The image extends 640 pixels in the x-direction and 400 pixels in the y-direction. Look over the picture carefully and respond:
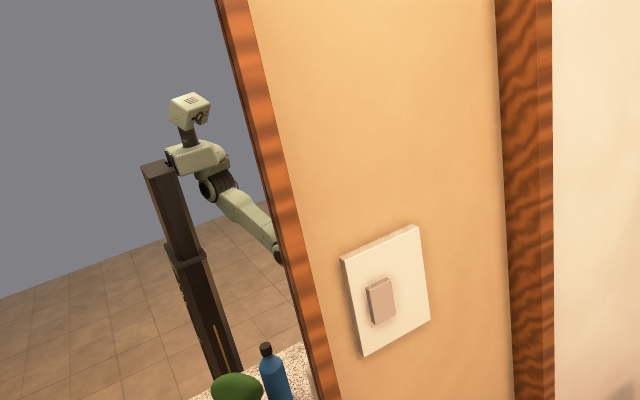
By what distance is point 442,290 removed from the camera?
98.3 centimetres

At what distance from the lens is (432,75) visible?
2.722 ft

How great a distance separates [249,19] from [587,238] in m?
0.952

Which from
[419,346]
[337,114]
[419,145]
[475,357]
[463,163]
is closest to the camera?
[337,114]

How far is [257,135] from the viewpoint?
58.0cm

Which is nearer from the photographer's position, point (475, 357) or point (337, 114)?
point (337, 114)

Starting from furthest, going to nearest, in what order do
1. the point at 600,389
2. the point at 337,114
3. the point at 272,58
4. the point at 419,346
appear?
the point at 600,389 > the point at 419,346 > the point at 337,114 > the point at 272,58

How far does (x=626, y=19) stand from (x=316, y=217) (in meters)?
0.779

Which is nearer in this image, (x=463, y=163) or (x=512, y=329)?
(x=463, y=163)

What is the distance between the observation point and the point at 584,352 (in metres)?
1.214

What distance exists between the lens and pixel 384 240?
2.802 ft

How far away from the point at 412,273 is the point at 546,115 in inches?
15.42

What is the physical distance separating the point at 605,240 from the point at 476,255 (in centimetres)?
37.8

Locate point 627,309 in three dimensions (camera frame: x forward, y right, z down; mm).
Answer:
(1268, 848, 302)

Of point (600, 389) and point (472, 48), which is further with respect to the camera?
point (600, 389)

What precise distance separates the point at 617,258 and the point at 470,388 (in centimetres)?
50.5

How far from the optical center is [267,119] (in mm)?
581

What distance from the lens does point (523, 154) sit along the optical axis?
0.918 metres

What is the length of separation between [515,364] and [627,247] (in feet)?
1.374

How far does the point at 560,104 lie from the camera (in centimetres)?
92.3

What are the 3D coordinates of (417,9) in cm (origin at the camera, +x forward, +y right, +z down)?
(78.0, 16.6, -32.3)

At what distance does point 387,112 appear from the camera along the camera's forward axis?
803 mm

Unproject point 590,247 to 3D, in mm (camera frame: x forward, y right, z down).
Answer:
(1104, 650, 114)
